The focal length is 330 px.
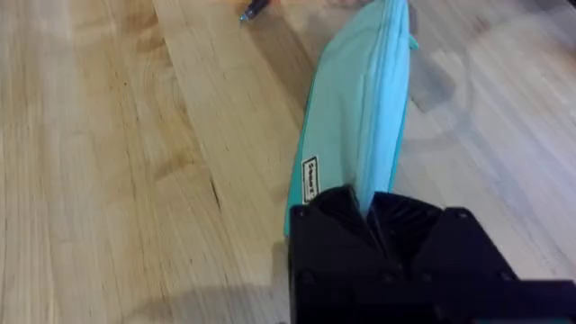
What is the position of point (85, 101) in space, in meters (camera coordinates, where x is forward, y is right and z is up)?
(0.328, -0.200, 0.064)

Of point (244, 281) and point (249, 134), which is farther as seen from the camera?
point (249, 134)

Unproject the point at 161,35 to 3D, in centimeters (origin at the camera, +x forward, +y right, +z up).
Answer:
(36.3, -13.7, 14.4)

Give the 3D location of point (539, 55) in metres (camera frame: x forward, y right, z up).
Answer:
(0.348, 0.269, 0.117)

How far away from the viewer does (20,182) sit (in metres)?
0.293

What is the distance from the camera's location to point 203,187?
29.0 cm

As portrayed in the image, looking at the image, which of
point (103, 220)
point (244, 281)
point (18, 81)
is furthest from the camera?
point (18, 81)

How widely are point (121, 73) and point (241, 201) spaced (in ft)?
0.632

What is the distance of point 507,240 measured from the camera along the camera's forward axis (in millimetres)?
269

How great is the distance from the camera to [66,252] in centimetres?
26.8

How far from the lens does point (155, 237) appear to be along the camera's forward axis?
272 millimetres

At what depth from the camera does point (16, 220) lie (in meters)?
0.279

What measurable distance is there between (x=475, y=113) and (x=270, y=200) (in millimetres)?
216

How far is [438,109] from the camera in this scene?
321 mm

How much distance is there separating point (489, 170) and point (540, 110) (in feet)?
0.301

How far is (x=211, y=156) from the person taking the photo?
30.2 cm

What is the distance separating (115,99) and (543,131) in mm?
415

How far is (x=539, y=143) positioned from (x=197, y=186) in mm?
317

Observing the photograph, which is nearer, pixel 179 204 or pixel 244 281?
pixel 244 281

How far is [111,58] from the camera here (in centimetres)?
35.0

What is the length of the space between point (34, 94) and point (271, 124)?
243 millimetres

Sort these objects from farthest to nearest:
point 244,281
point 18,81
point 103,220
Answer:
point 18,81 > point 103,220 > point 244,281

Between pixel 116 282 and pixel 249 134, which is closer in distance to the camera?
pixel 116 282
